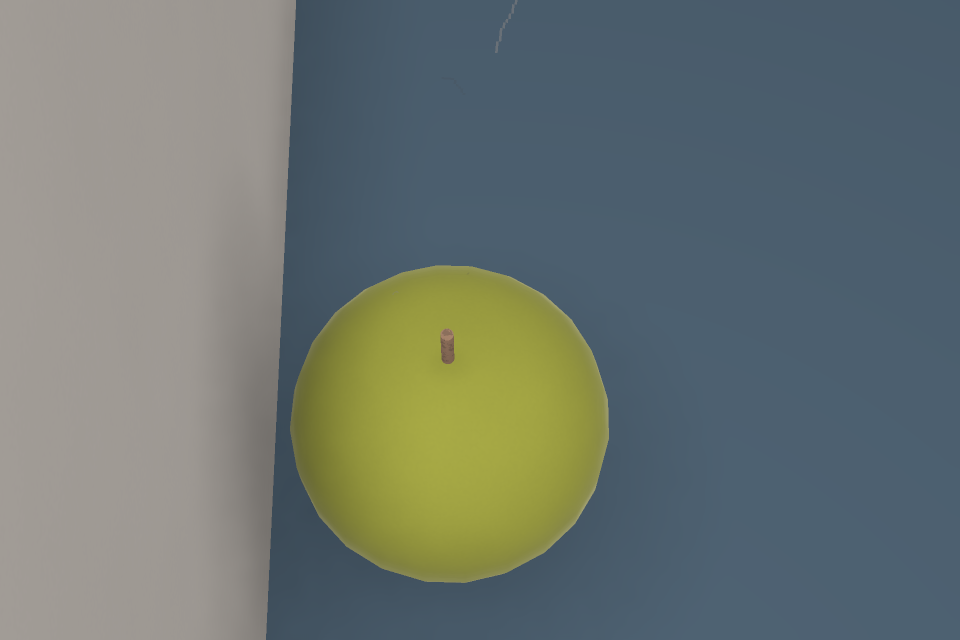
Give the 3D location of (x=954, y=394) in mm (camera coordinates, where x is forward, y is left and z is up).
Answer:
(299, -118, -19)

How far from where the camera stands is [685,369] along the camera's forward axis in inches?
11.87

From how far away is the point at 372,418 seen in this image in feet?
0.76

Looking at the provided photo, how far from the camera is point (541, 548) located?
247 millimetres

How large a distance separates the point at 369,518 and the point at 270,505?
2.13 inches

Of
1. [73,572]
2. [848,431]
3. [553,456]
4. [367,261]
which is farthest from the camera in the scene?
[367,261]

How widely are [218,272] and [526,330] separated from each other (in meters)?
0.06

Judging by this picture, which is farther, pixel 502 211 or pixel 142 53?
pixel 502 211

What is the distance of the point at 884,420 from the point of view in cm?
29.5

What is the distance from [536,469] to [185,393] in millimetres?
71

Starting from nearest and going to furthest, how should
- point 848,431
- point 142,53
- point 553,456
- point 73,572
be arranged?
point 73,572, point 142,53, point 553,456, point 848,431

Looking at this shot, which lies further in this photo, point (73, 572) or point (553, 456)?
point (553, 456)

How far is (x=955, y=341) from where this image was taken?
0.31 metres

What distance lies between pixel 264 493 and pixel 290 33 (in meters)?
0.14

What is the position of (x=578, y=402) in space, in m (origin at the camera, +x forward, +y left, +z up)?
(0.239, -0.020, -0.016)

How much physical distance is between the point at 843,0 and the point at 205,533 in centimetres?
25.5

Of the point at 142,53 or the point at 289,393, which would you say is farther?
the point at 289,393

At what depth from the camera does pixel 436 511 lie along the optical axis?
0.23 metres

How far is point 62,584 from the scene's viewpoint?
0.13 m

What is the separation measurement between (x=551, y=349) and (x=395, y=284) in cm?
3.6

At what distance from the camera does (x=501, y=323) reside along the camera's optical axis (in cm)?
23.8

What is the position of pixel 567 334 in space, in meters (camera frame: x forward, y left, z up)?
(0.247, -0.018, -0.003)

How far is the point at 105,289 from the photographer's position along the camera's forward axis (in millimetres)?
152
